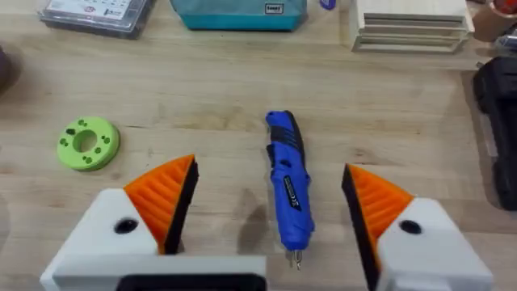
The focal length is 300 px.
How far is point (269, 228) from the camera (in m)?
0.43
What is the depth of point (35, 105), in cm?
50.9
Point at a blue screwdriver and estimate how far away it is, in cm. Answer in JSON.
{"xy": [286, 153], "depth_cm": 42.8}
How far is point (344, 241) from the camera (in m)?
0.42
